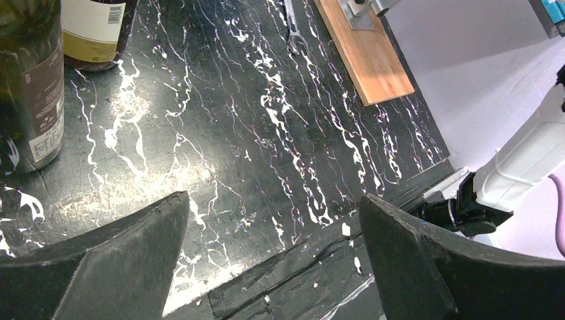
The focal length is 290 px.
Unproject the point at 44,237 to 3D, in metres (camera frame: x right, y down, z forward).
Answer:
(-0.197, 0.063, 0.241)

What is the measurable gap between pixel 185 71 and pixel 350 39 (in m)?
0.40

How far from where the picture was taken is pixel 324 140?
0.48 metres

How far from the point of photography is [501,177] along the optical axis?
41.0 cm

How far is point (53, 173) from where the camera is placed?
0.26 metres

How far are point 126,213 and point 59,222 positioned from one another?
54 millimetres

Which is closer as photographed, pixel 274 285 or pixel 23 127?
pixel 23 127

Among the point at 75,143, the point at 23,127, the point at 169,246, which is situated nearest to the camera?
the point at 169,246

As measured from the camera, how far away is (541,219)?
0.67 meters

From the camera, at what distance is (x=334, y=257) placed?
420 millimetres

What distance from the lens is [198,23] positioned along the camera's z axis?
16.07 inches

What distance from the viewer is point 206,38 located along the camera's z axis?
1.335 feet

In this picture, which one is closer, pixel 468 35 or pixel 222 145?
pixel 222 145

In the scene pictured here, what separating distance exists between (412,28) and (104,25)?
769 millimetres

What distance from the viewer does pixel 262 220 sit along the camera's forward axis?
1.205 feet

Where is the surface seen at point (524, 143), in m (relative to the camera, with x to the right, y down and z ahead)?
(0.318, -0.026, 0.366)

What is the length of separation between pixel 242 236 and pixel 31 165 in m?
0.21
